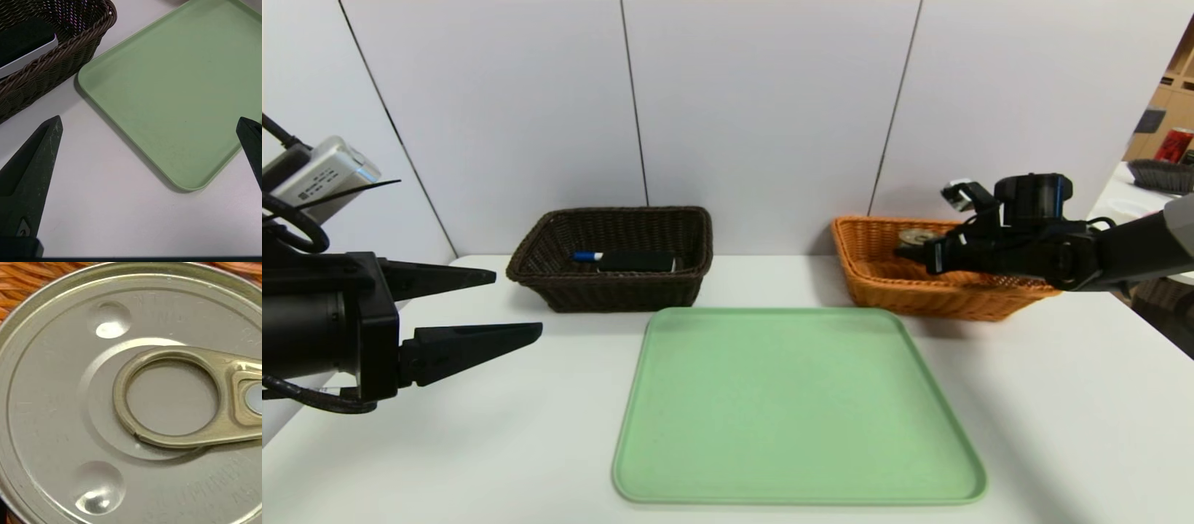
Query: Work out how far the gold pull-tab lid at (158,412) is from the camera's viewpoint. Roughly is fine.
Result: That's 0.09m.
Query: Work out how far the spot at pixel (259,267) is from the camera's viewpoint. Roughly is fine.
Result: That's 0.14m.
Query: Work out how far the spot at pixel (167,332) is from the camera's viewpoint. Roughly is fine.
Result: That's 0.10m.
Query: Work out how far the spot at pixel (161,522) is from the camera's viewpoint. Roughly is fine.
Result: That's 0.08m.
Query: Work out how far the spot at pixel (256,439) is from the camera's viewpoint. Roughly is fine.
Result: That's 0.09m.
Query: Work out how far the spot at pixel (61,412) is from the camera's viewpoint. Roughly is fine.
Result: That's 0.09m.
